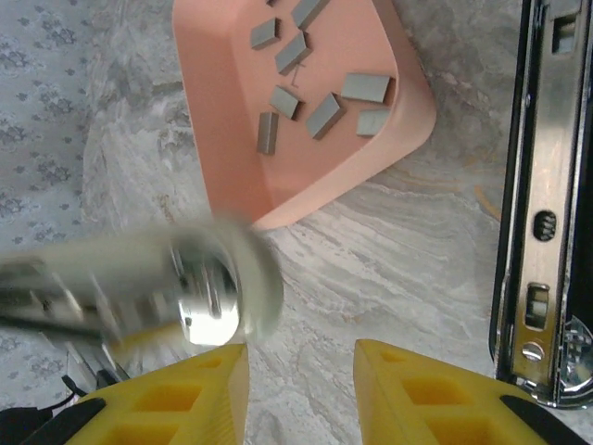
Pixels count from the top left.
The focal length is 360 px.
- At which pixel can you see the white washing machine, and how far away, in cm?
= not in view
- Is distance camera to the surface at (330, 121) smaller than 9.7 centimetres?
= no
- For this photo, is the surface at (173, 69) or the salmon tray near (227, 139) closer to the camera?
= salmon tray near (227, 139)
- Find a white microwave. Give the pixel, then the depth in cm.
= not found
